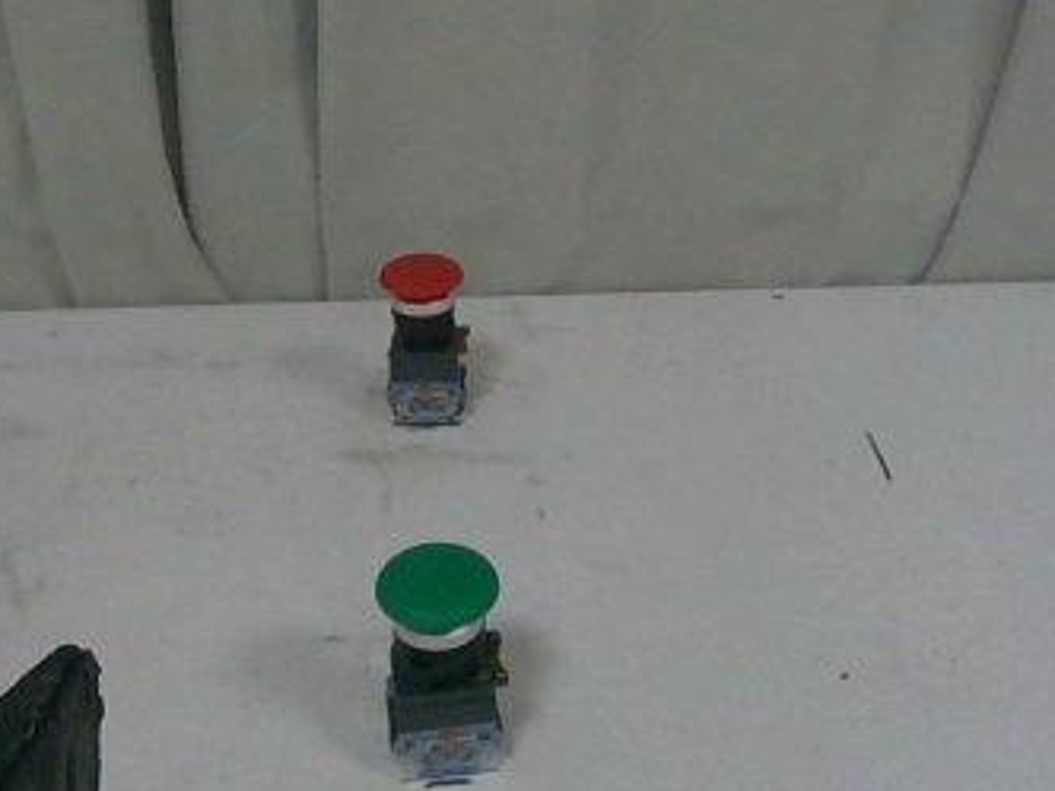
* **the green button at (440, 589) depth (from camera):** 15.5 in
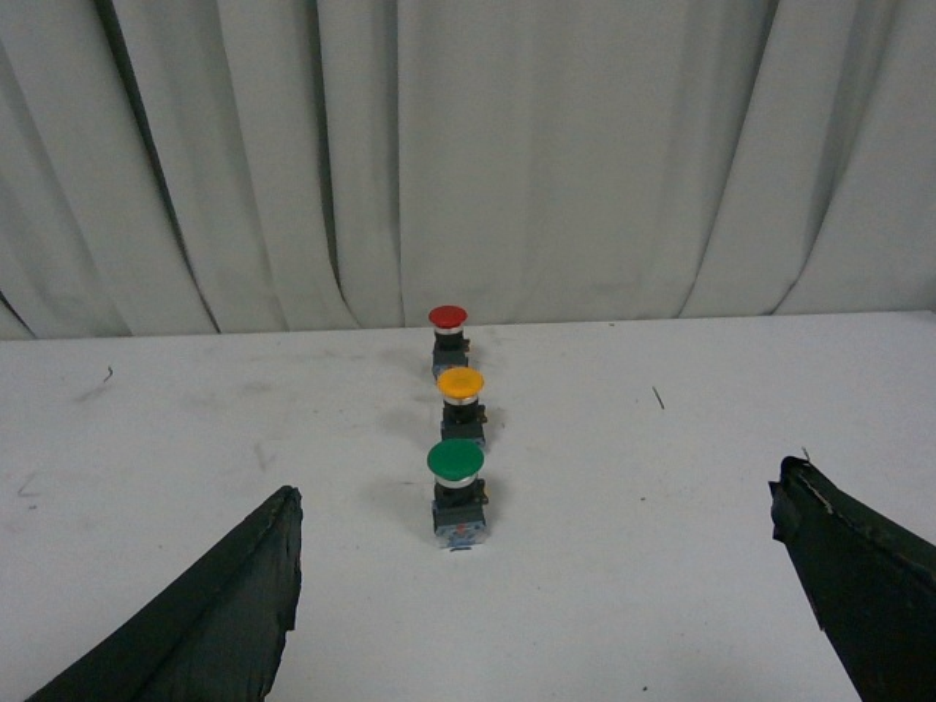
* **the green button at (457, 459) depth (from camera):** 15.6 in
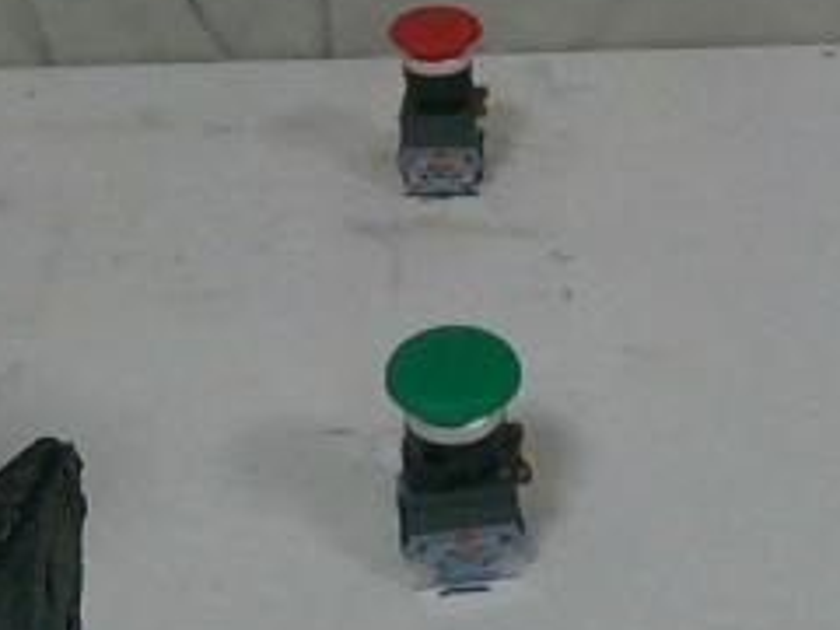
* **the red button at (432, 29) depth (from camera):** 22.5 in
